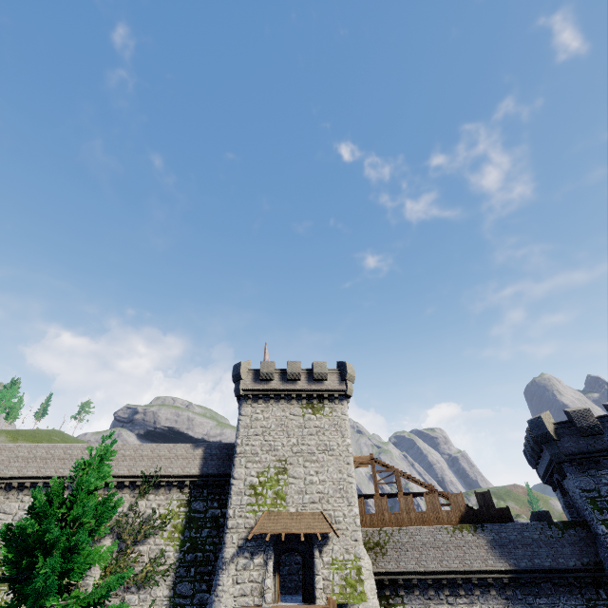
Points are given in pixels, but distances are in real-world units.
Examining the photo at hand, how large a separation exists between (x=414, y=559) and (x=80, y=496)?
23.8m

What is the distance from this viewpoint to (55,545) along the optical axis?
7.44m

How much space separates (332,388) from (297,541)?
38.6 ft

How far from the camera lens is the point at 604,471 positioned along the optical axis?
2122 centimetres

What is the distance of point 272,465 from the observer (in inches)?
968

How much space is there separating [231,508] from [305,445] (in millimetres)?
7130

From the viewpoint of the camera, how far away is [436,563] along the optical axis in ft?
71.6

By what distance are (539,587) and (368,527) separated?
1137 cm

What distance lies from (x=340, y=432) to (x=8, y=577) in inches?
867

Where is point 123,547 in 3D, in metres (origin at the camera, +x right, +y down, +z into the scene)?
(-13.70, 18.55, 23.14)

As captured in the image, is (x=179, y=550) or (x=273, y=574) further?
(x=179, y=550)

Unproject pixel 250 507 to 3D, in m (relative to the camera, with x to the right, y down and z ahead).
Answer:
(-4.00, 15.19, 22.66)

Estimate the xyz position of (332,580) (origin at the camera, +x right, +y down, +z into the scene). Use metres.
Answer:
(1.87, 18.46, 20.27)

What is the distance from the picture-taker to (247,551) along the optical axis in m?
21.0

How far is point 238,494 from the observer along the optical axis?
2317 centimetres

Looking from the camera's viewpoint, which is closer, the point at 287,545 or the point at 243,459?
the point at 287,545

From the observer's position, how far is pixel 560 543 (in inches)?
831

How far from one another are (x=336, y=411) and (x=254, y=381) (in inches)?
320

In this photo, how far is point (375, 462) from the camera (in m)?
29.1

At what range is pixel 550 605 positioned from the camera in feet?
64.9
